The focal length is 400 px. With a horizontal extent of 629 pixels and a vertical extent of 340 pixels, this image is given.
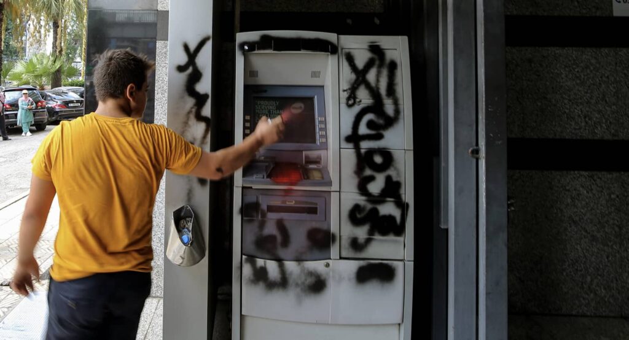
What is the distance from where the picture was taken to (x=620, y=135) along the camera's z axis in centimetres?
294

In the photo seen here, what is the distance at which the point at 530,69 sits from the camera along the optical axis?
2.92 metres

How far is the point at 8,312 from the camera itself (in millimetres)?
3170

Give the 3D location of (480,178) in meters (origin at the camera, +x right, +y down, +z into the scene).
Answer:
(0.86, 0.04, 2.09)

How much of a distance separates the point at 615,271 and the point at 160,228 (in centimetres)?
334

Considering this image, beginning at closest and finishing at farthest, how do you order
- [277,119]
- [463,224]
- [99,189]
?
[99,189] < [277,119] < [463,224]

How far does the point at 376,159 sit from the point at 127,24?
209 cm

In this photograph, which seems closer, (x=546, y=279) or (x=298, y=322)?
(x=298, y=322)

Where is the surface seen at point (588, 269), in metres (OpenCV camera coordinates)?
(1.99, 0.72, 2.93)

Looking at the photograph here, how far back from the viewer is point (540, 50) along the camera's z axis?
2.92 metres

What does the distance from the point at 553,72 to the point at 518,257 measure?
136 centimetres

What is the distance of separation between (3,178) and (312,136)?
8.75 metres

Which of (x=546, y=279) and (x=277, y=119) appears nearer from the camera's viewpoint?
(x=277, y=119)

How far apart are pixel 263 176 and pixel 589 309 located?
260 centimetres

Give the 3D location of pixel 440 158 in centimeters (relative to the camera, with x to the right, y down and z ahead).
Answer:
(75, -7, 241)

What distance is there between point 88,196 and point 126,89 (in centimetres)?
43

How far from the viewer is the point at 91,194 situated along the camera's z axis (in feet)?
4.71

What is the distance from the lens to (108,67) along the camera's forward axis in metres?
1.56

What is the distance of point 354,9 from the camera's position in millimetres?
2812

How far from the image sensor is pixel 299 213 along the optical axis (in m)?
2.21

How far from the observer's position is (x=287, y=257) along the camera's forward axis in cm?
224

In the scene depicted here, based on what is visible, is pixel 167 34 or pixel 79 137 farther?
pixel 167 34

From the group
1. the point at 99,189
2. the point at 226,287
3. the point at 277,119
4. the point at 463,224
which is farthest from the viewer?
the point at 226,287
